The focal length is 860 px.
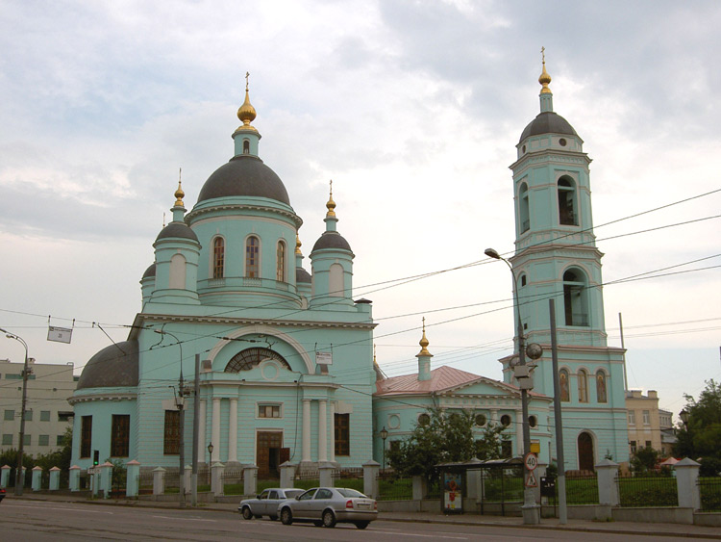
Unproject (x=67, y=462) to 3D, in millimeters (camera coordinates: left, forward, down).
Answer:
(21420, 62906, 13999)

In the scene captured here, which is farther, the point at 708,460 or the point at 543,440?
the point at 543,440

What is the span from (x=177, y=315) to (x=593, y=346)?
25.0m

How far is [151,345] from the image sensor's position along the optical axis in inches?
1762

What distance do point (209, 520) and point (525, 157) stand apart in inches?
1456

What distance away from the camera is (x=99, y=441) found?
4588cm

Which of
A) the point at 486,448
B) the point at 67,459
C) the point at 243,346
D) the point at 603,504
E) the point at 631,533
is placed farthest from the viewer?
the point at 67,459

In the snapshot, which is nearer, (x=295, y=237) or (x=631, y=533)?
(x=631, y=533)

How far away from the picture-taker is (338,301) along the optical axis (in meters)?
49.6

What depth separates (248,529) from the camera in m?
19.6

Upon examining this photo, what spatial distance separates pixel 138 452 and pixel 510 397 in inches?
815

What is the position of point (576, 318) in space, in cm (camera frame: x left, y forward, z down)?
(-1336, 5322, 292)

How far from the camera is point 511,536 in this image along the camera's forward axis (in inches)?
699

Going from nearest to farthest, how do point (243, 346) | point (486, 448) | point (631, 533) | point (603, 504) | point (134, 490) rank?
point (631, 533)
point (603, 504)
point (486, 448)
point (134, 490)
point (243, 346)

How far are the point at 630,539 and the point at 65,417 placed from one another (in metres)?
70.2

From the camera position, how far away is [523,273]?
178 feet

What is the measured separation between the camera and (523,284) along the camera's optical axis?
54.6 metres

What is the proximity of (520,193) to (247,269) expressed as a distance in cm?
1882

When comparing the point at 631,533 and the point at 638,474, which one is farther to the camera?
the point at 638,474

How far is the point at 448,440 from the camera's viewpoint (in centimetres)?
3178

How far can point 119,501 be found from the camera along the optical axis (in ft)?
122

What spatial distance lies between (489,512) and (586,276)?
93.3 feet

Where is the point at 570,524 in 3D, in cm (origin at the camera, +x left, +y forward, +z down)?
(-562, 2298, 676)
